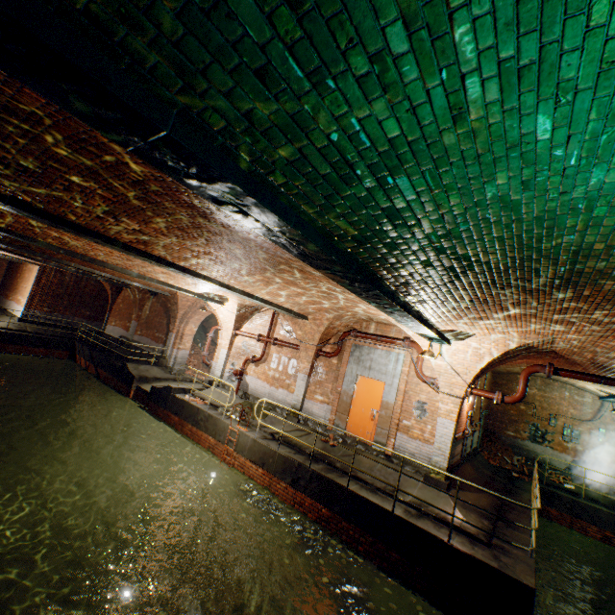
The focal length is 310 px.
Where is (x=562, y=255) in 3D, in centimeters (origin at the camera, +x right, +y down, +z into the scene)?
(258, -53, 311)

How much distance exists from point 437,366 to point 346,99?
876 centimetres

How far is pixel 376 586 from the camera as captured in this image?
281 inches

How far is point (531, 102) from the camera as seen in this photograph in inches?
63.6

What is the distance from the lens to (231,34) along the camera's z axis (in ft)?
4.78

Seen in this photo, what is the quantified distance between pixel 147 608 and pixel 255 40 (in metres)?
13.1

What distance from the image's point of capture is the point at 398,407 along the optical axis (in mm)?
9852

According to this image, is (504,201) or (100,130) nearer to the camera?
(100,130)

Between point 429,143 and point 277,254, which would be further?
point 277,254

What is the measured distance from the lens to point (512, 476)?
13797 millimetres

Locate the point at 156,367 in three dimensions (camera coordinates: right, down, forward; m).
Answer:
(-8.48, 3.37, 17.23)

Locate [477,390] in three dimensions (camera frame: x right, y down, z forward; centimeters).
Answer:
(483, 237, 875)

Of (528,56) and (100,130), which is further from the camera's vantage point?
(100,130)

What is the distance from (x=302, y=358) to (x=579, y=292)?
31.0ft

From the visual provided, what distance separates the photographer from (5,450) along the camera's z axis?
50.2ft

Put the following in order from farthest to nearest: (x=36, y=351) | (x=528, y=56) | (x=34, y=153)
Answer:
(x=36, y=351) > (x=34, y=153) > (x=528, y=56)

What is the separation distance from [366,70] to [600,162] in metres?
1.57

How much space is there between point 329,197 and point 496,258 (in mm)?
2148

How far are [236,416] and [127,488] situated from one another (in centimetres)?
624

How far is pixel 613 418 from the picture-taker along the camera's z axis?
14148 millimetres

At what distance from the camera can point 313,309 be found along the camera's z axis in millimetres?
10578

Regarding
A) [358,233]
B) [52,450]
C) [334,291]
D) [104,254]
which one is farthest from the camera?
[52,450]

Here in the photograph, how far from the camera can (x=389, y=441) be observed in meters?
9.74
